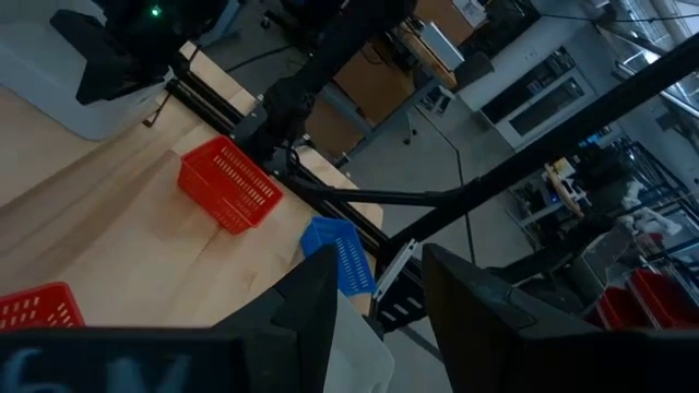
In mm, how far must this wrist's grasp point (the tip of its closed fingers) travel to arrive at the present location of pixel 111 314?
419

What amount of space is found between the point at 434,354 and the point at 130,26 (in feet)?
7.983

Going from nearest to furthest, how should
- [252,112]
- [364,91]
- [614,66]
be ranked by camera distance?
[252,112] → [364,91] → [614,66]

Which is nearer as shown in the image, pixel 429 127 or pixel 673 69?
pixel 673 69

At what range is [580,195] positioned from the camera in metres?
4.916

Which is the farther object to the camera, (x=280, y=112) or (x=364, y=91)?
(x=364, y=91)

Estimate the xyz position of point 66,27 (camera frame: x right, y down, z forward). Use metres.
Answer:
(-0.254, -0.153, 0.311)

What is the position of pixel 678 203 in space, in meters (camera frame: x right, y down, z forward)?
(3.912, 0.042, 4.187)

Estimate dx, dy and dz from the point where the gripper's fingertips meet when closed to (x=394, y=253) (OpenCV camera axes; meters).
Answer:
(0.088, 0.104, 0.703)

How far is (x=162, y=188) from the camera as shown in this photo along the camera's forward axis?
533 millimetres

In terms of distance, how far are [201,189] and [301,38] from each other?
319.4 centimetres

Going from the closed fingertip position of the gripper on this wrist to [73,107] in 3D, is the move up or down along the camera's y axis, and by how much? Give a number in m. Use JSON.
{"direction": "up", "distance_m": 0.133}

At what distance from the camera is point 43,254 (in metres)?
0.382

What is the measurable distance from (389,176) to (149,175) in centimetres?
272.1

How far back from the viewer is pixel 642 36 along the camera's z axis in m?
4.295

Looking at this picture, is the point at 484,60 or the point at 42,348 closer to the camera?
the point at 42,348

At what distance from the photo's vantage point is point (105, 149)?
501 mm

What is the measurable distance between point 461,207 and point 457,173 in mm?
4032

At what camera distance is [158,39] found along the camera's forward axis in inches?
14.41

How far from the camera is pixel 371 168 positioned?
3018mm

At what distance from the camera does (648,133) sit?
15.064 feet

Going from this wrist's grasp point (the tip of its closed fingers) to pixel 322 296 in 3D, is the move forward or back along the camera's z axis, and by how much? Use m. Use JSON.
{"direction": "back", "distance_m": 0.034}

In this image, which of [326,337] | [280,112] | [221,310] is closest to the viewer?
[326,337]

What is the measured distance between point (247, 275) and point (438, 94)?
340.1 cm

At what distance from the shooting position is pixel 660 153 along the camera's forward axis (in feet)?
14.799

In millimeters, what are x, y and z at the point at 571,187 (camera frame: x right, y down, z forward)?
(3133, -184, 5003)

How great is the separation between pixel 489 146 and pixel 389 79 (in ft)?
11.279
